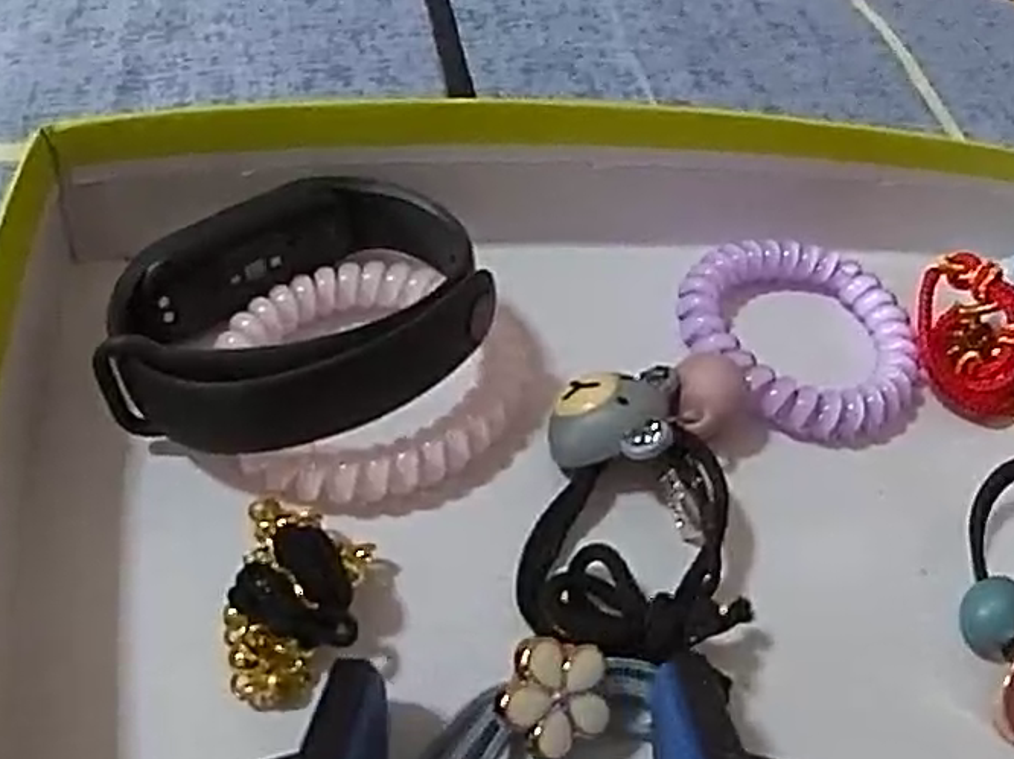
If the black wristband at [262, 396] were nudged slightly rightward in the image, would it get farther sideways from the cream flower charm?
a. yes b. no

b.

If the arm adds an item to the left end of the row formed by the black wristband and the cream flower charm, which one does it go next to, the black wristband or the cream flower charm?
a. the cream flower charm b. the black wristband

b.

Would a computed width ratio of the black wristband over the cream flower charm above one be a mistake?
a. yes b. no

b.

For a loop over y counting down from height-1 in top-left-origin pixel coordinates, which is reached first, the cream flower charm or the black wristband?
a. the black wristband b. the cream flower charm

b.

If both sat the same distance from one lamp, which of the black wristband or the cream flower charm would cast the smaller shadow?
a. the black wristband b. the cream flower charm

b.

